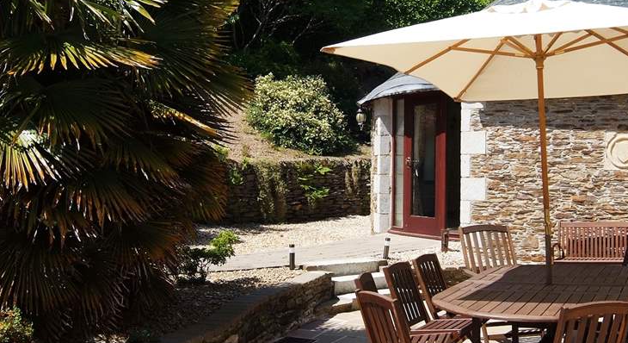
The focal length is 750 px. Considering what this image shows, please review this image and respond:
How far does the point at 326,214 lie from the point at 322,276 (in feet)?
26.0

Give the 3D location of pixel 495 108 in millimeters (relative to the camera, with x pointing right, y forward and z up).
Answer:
(2376, 9805, 829)

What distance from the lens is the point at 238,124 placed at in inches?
711

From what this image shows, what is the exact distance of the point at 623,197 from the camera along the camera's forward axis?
9.24 m

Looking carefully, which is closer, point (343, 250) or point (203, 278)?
point (203, 278)

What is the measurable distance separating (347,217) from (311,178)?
3.90 feet

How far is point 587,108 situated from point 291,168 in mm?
7259

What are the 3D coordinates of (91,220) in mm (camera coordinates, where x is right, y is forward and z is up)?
(-1391, 4793, -306)

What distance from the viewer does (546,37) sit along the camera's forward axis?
578cm

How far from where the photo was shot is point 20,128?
15.2 feet

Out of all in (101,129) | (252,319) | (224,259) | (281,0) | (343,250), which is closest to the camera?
(101,129)

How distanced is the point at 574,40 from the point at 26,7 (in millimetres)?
3641

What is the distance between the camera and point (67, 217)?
184 inches

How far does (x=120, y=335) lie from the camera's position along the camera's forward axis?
5.27 m

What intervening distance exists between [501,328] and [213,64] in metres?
3.67

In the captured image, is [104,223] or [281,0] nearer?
[104,223]

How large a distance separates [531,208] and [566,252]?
2.43 metres

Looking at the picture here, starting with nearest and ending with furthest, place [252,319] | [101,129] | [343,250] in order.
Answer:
[101,129] < [252,319] < [343,250]

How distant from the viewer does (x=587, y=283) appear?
196 inches

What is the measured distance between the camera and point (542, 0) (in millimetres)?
4709

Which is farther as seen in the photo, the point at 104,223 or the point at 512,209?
the point at 512,209

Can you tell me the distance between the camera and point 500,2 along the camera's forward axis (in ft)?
36.9

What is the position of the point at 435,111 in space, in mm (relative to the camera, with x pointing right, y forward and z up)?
(1967, 12114, 964)
